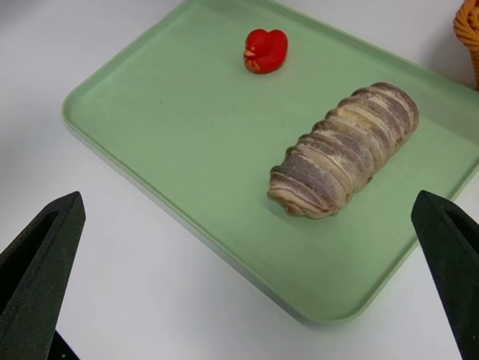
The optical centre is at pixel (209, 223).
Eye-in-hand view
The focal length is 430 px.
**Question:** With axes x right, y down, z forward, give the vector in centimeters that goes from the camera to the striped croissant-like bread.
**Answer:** (10.6, -5.7, 34.8)

